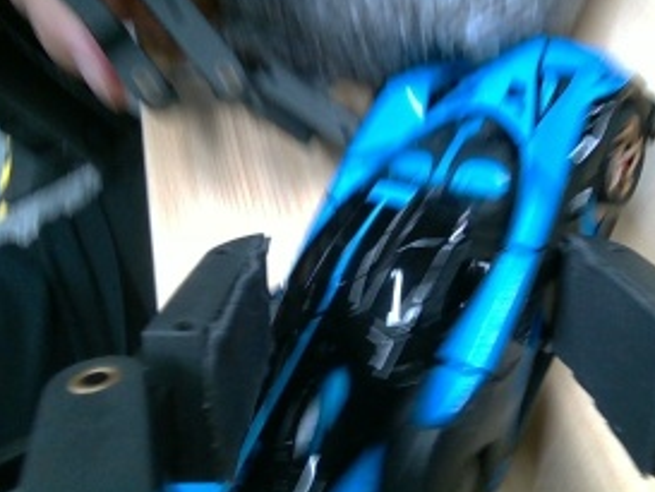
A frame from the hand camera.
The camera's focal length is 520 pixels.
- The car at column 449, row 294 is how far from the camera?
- About 8.3 cm from the camera.
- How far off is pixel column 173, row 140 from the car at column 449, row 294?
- About 16.2 cm.
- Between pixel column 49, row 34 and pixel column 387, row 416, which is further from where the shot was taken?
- I'd go with pixel column 49, row 34.
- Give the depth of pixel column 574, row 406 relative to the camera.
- The depth is 11.4 cm.
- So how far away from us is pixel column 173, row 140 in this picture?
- It's 21.4 cm away.
